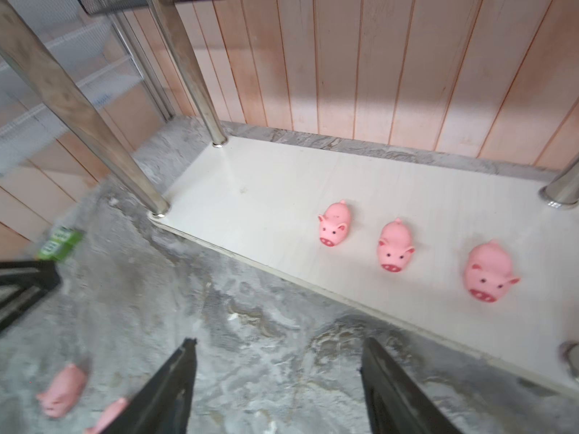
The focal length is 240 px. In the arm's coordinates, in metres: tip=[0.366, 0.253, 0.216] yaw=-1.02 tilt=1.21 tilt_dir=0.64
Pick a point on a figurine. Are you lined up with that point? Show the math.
Figurine: at (104, 419)
Where the gripper would land, going straight down: (325, 411)
Error right in the picture ≈ -0.232 m
Error up in the picture ≈ -0.008 m
Picture right, in the arm's axes = (cos(yaw), sin(yaw)) = (cos(-1.02), sin(-1.02)) = (0.523, -0.852)
Picture up, in the arm's axes = (-sin(yaw), cos(yaw)) = (0.852, 0.523)
Move = error right * picture right + error up * picture up = -0.232 * (0.523, -0.852) + (-0.008) * (0.852, 0.523) = (-0.128, 0.193) m
New position = tip + move = (0.366, 0.253) + (-0.128, 0.193) = (0.238, 0.446) m
Distance to move = sqrt((-0.128)^2 + 0.193^2) = 0.232 m
Lined up (within 0.02 m)? 0.232 >= 0.02, so no
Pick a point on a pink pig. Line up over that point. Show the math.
Pink pig: at (396, 249)
Where the gripper would land, going straight down: (325, 411)
Error right in the picture ≈ 0.086 m
Error up in the picture ≈ 0.108 m
Picture right, in the arm's axes = (cos(yaw), sin(yaw)) = (cos(-1.02), sin(-1.02)) = (0.523, -0.852)
Picture up, in the arm's axes = (-sin(yaw), cos(yaw)) = (0.852, 0.523)
Move = error right * picture right + error up * picture up = 0.086 * (0.523, -0.852) + 0.108 * (0.852, 0.523) = (0.137, -0.017) m
New position = tip + move = (0.366, 0.253) + (0.137, -0.017) = (0.503, 0.236) m
Distance to move = sqrt(0.137^2 + (-0.017)^2) = 0.138 m
Lined up already (within 0.02 m)? 0.138 >= 0.02, so no
